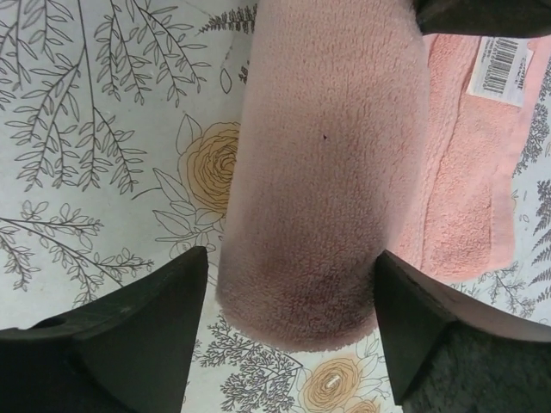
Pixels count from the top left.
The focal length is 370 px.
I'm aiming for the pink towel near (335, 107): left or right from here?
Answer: Right.
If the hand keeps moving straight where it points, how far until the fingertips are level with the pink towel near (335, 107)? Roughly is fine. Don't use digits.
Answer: Thirteen millimetres.
